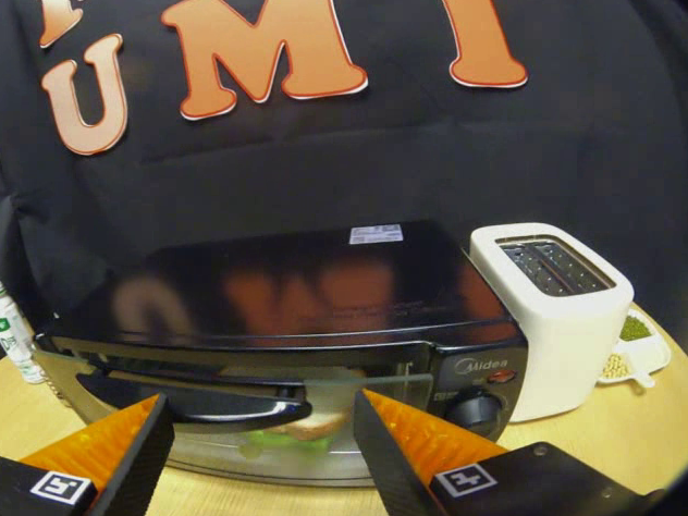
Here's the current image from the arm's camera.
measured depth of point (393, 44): 50.7 cm.
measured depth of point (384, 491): 9.6 cm.
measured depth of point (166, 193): 64.2 cm.
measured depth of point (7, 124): 58.1 cm.
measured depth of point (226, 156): 60.5 cm.
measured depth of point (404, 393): 16.6 cm.
